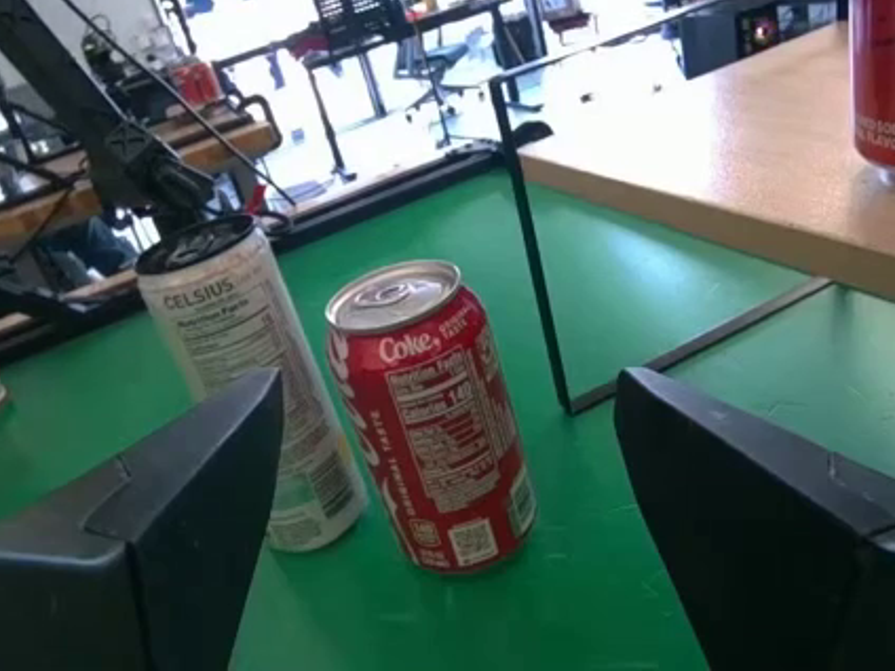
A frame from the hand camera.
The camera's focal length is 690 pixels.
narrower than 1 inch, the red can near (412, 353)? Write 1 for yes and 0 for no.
0
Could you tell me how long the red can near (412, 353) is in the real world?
5.2 inches.
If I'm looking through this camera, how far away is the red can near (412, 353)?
10.0 inches.
